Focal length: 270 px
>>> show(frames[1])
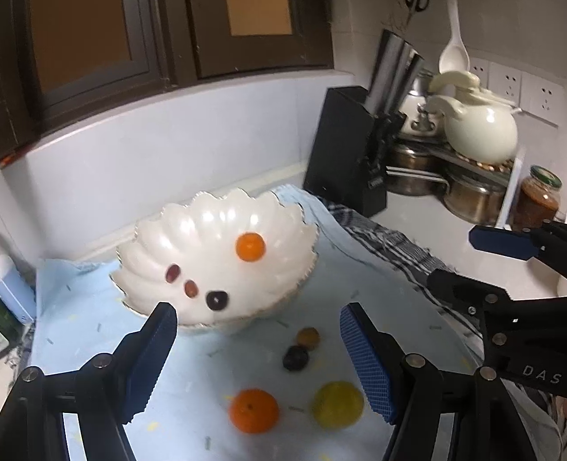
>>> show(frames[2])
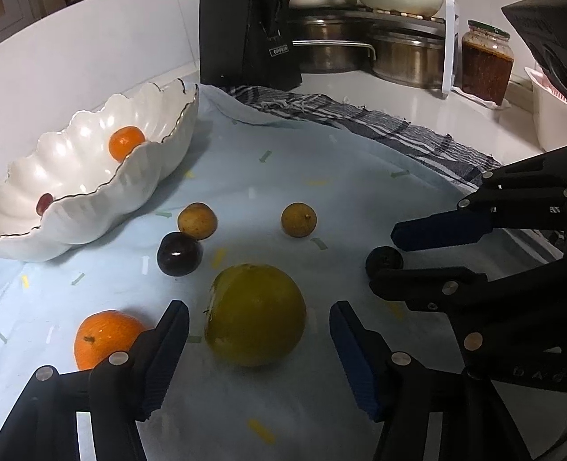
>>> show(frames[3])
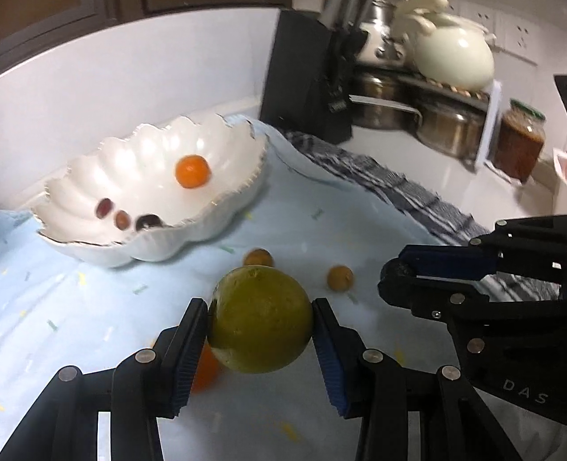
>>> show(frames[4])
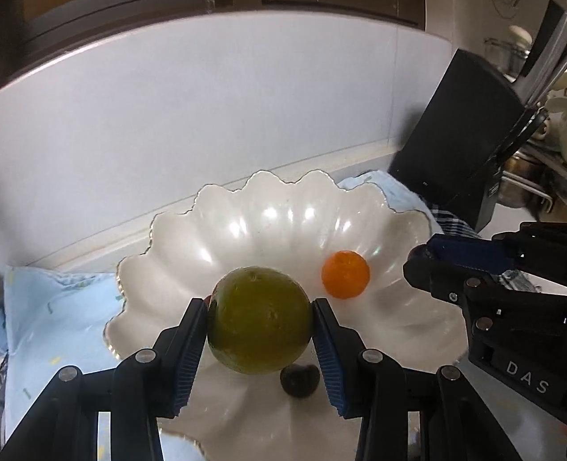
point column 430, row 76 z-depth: 36.4 centimetres
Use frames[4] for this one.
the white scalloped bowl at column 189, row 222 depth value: 25.7 centimetres
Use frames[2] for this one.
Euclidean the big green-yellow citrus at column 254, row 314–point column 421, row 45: 45.7 centimetres
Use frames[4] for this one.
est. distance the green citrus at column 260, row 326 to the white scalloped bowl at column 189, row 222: 19.0 centimetres
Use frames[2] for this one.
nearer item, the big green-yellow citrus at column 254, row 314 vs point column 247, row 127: the big green-yellow citrus at column 254, row 314
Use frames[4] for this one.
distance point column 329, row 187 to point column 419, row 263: 16.8 centimetres
